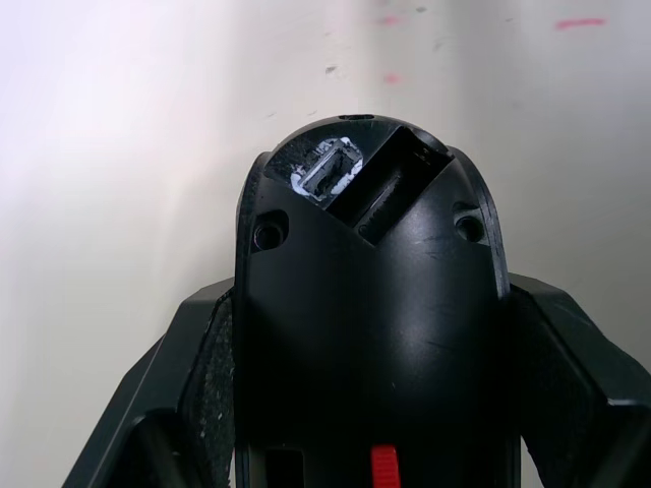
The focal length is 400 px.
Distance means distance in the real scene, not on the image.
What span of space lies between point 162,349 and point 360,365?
0.115ft

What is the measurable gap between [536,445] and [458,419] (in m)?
0.01

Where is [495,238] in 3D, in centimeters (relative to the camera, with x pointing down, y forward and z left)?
(-0.1, 8.3, -3.5)

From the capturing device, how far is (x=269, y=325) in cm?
7.7

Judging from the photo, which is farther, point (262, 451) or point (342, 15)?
point (342, 15)

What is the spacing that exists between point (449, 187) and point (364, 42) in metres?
0.13

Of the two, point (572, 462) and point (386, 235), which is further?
point (386, 235)

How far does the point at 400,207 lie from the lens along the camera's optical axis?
3.41 inches

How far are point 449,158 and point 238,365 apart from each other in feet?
0.21

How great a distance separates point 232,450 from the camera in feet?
0.24

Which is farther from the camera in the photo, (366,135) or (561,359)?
(366,135)

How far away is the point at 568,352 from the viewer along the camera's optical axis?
0.200ft

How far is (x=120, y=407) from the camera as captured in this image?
0.186ft

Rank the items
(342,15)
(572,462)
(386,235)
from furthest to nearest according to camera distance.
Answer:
(342,15)
(386,235)
(572,462)

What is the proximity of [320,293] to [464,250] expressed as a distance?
3.0 centimetres

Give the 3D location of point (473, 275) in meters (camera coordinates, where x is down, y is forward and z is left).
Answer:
(0.006, 0.080, -0.029)

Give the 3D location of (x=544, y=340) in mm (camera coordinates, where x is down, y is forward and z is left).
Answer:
(16, 66, -36)

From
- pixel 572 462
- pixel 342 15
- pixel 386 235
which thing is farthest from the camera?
pixel 342 15

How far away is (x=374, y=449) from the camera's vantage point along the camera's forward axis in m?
0.07

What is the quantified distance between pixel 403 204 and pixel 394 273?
1.7 centimetres

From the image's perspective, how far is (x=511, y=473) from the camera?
75 millimetres

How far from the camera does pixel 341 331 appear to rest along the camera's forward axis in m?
0.08

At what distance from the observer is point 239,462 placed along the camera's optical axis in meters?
0.07
